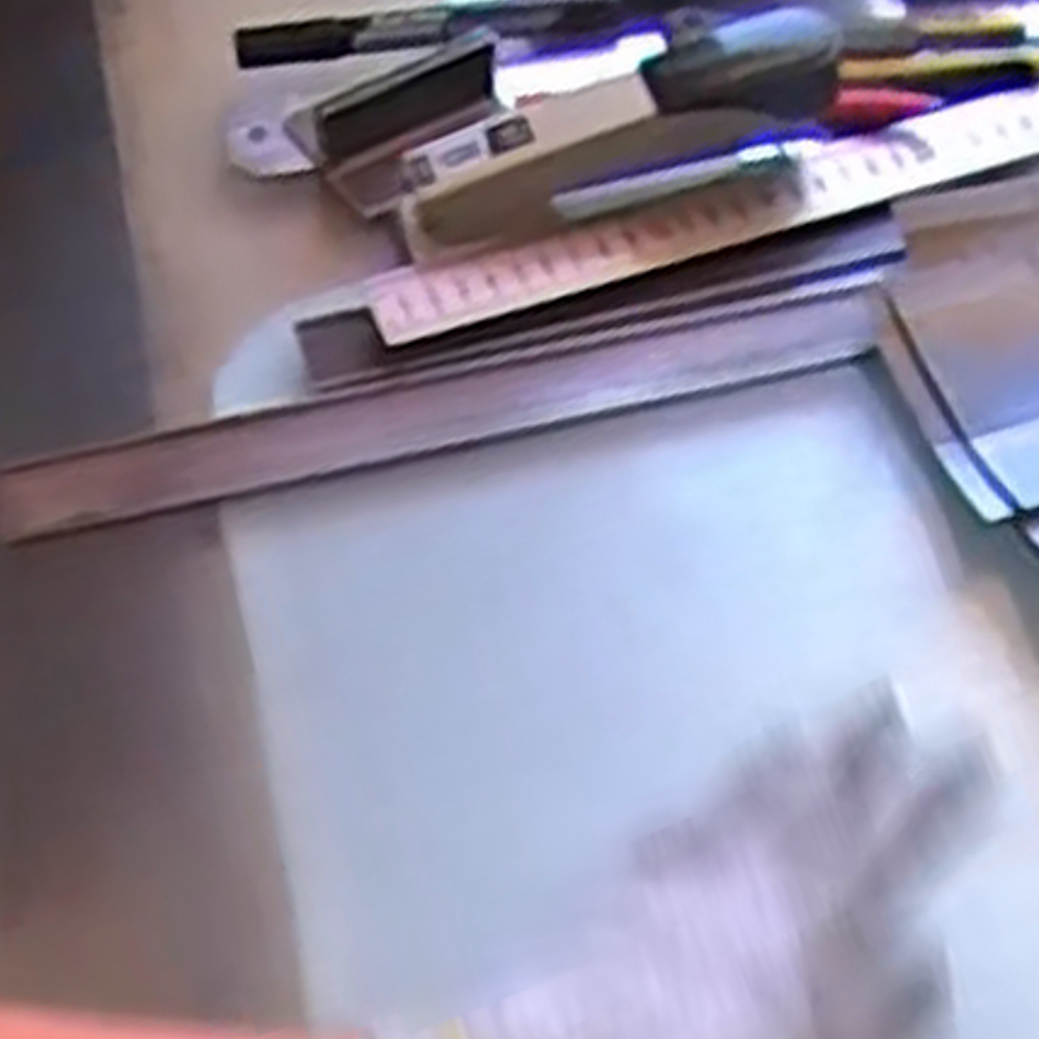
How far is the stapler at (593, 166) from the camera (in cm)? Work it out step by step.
Edges: (411, 254), (812, 124)
Physical size ~ 14.1 cm
Apparent size = sqrt((812 - 411)**2 + (254 - 124)**2) = 422 px
Focal length ~ 1860 px
Depth = focal length * physical size / apparent size = 1860 * 14.1 / 422 = 62.1 cm
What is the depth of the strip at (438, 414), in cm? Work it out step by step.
Edges: (0, 511), (876, 316)
Physical size ~ 28.7 cm
Apparent size = sqrt((876 - 0)**2 + (511 - 316)**2) = 897 px
Depth = focal length * physical size / apparent size = 1860 * 28.7 / 897 = 59.5 cm
